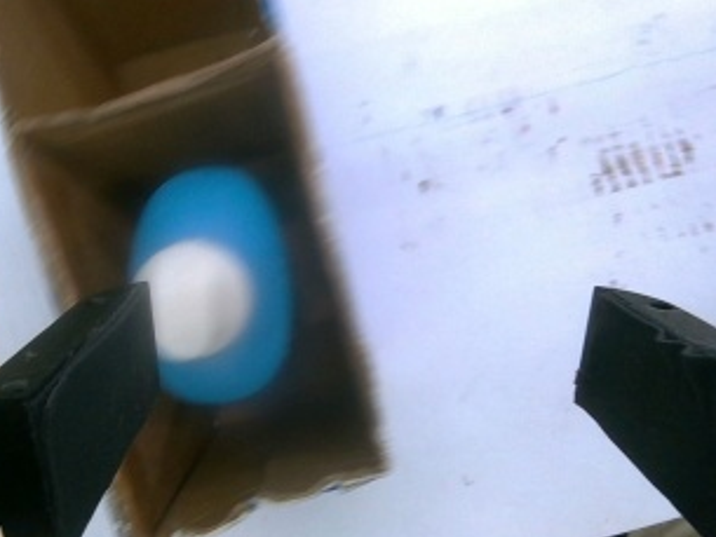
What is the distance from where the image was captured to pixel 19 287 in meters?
0.320

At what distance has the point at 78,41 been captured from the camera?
262 millimetres

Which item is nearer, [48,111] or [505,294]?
[48,111]

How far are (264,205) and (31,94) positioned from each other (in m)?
0.098

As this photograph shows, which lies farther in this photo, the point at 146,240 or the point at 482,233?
the point at 482,233

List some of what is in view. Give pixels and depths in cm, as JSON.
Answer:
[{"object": "bottle", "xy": [210, 301], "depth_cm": 16.3}]

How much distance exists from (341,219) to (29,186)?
0.199 metres

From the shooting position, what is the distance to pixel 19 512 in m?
0.062

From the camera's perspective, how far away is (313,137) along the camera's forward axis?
0.338m

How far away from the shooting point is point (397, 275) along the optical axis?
1.117 ft

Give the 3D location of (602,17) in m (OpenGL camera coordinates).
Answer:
(0.165, 0.171, -0.361)

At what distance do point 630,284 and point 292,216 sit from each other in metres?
0.230

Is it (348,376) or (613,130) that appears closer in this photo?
(348,376)

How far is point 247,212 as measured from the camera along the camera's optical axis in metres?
0.187

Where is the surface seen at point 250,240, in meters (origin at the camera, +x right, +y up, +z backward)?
(-0.039, 0.010, -0.181)

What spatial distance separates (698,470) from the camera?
74mm

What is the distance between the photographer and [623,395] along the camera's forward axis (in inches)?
3.50

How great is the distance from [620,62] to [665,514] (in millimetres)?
306
